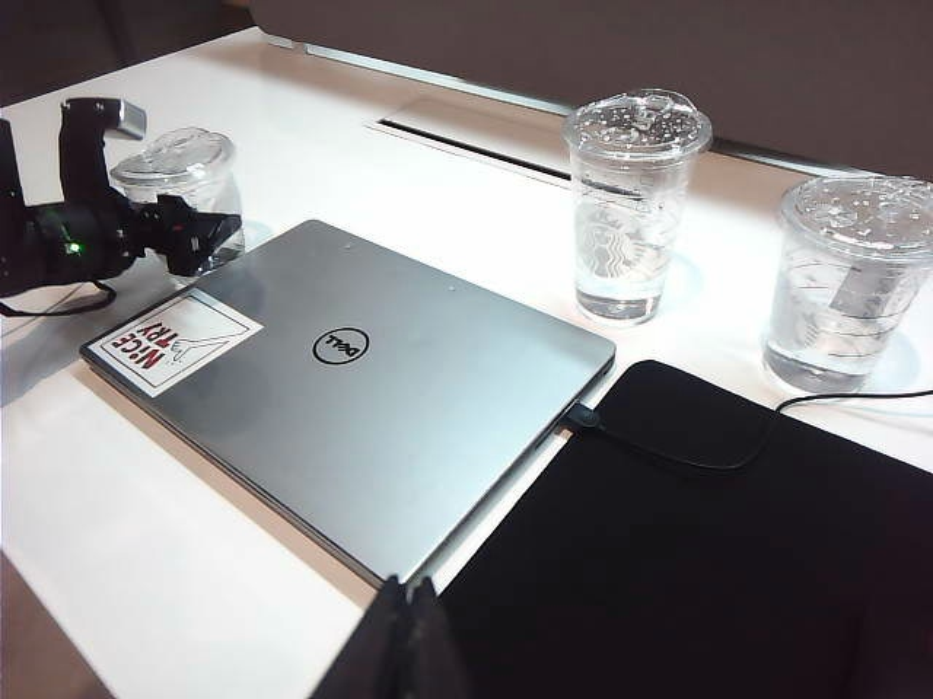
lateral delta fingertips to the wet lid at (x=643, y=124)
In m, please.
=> 0.111 m to the right
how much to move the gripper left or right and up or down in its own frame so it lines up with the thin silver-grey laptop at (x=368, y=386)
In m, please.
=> 0.068 m to the left, then 0.169 m down
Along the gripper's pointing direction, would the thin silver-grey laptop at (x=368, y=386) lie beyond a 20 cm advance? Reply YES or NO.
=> YES
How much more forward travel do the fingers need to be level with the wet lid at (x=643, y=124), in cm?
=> 38.6 cm
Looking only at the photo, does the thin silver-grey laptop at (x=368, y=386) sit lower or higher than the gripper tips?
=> higher
